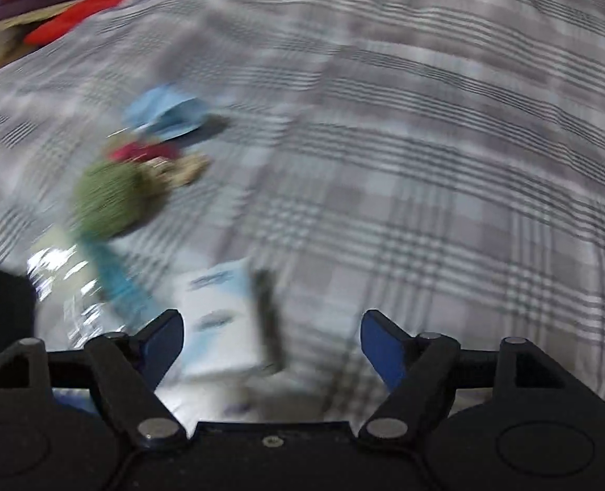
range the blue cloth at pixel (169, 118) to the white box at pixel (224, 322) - 21.5 cm
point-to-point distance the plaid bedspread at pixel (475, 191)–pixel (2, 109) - 62.2 cm
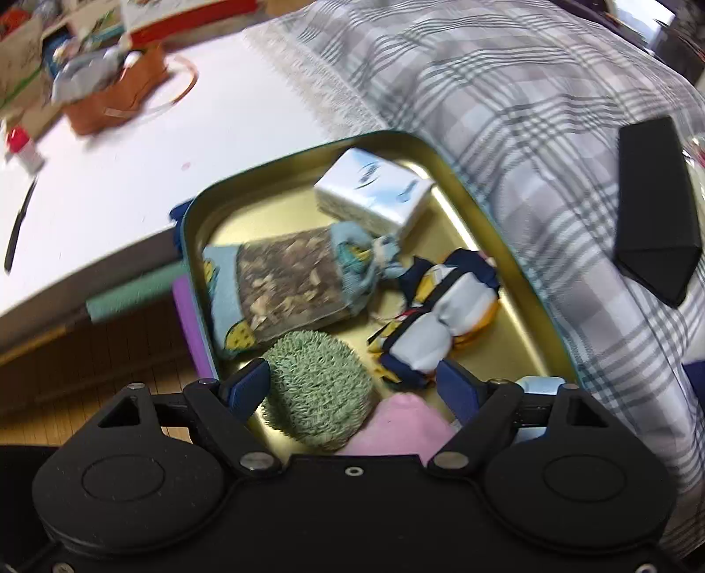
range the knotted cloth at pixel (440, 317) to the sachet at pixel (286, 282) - 8.8 cm
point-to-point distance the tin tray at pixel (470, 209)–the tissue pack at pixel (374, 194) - 7.2 cm
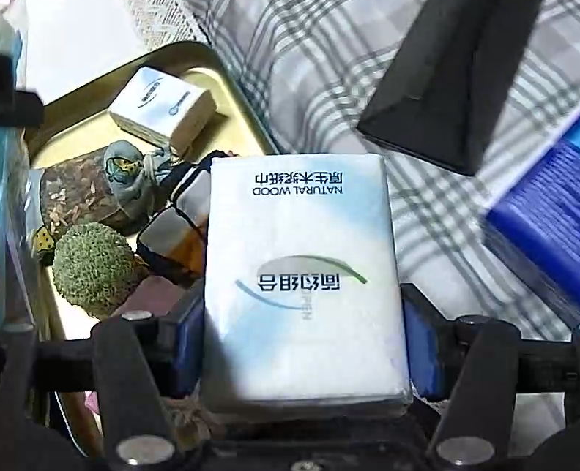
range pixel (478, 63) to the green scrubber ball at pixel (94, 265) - 26.2 cm
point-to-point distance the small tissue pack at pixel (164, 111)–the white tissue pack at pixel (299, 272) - 30.1 cm
